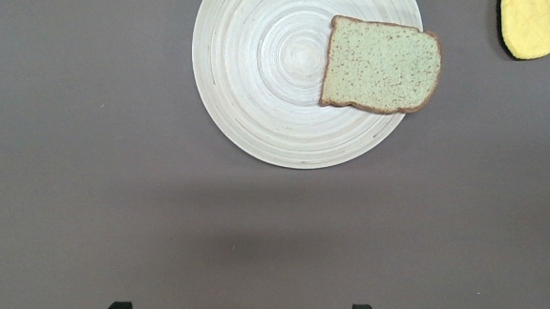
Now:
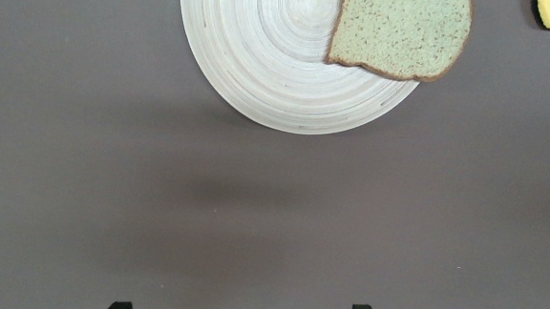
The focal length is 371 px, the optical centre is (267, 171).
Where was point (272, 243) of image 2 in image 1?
[288, 276]
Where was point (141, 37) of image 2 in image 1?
[162, 98]
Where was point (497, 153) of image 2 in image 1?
[494, 174]
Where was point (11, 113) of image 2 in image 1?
[56, 169]
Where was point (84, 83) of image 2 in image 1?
[116, 140]
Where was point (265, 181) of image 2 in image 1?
[277, 216]
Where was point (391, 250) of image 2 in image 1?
[406, 278]
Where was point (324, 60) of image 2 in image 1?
[318, 103]
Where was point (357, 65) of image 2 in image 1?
[348, 104]
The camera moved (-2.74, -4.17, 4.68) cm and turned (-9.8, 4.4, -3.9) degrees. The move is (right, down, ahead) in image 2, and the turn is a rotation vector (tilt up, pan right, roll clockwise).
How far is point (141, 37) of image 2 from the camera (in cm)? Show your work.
Same point in image 1: (162, 98)
Lens distortion: small
Without the rotation = (162, 98) rotated by (9.8, -4.4, 3.9) degrees = (132, 18)
Shift in y = 18 − 37 = -19 px
Pixels from centre = 18 − 171 = -153 px
Depth = (focal length × move down − pixels from centre × move ahead) / shift = (371 × (-4.17) − (-153) × 4.68) / (-19) = (-1547.07 − (-716.04)) / (-19) = -831.03 / (-19) = 43.7 cm
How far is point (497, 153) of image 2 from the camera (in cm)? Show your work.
Same point in image 1: (494, 174)
Lens distortion: small
Without the rotation = (494, 174) rotated by (9.8, -4.4, 3.9) degrees = (460, 125)
Shift in x = 460 − 497 = -37 px
Pixels from centre = 460 − 267 = 193 px
Depth = (focal length × move right − pixels from centre × move ahead) / shift = (371 × (-2.74) − 193 × 4.68) / (-37) = (-1016.54 − 903.24) / (-37) = -1919.78 / (-37) = 51.9 cm
